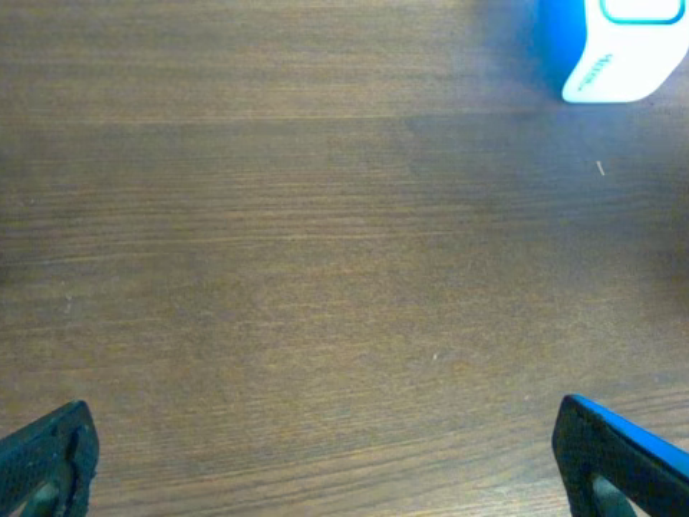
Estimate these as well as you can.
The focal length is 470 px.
How far is pixel <577, 430> from me, looking through this camera (inches)?
3.5 inches
I'd like the distance from the camera to pixel <573, 237>. Use inches.
14.3 inches
Would you say pixel <584, 379> sits under 7 inches away from the camera? Yes or no?
No
Pixel <580, 362> — depth (inches)?
12.8 inches
Looking at this photo, is pixel <200, 356> or pixel <320, 71> farther from where the picture was taken?
Pixel <320, 71>
How far away from the viewer does pixel <557, 323> sit (inches)?
13.2 inches
